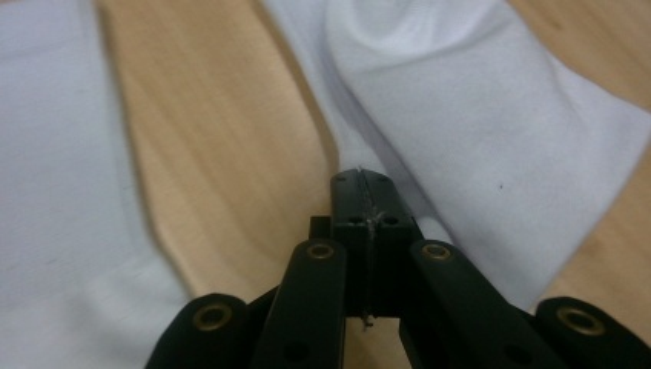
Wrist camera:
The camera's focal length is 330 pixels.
Let me check the distance from point (536,54) to point (51,154). (Unit: meters)
0.168
How far away from the viewer does point (51,154) sit (meters)?
0.106
Can you measure point (214,254) to point (123,171) (meters)?
0.040
